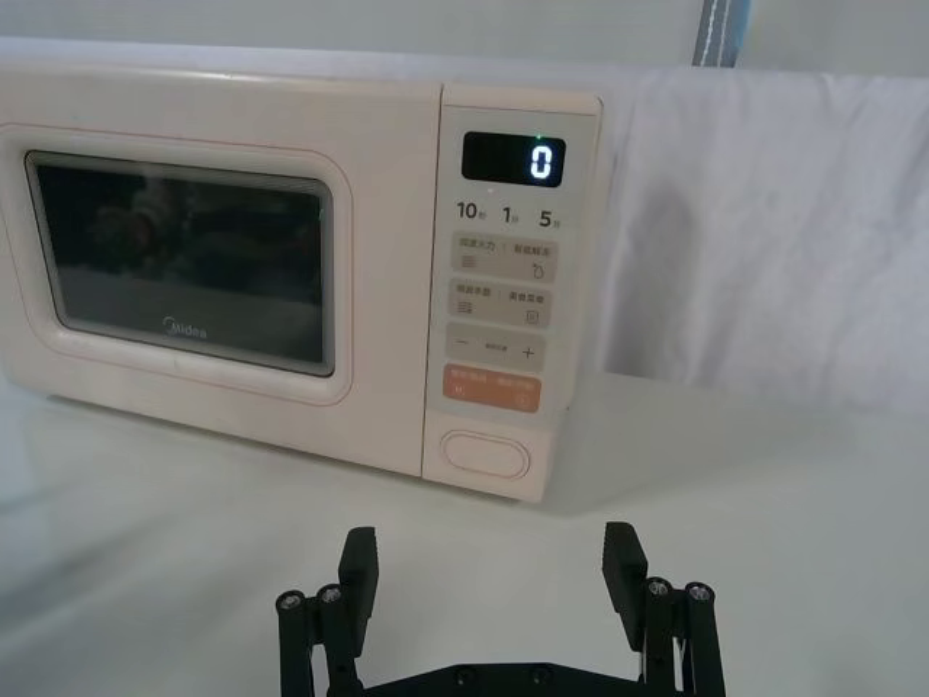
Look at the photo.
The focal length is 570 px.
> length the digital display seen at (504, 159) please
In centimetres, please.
5.1 cm
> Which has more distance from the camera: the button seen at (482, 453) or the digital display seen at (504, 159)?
the button
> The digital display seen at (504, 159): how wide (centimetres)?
2.3 cm
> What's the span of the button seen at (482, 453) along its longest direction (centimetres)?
5.5 cm
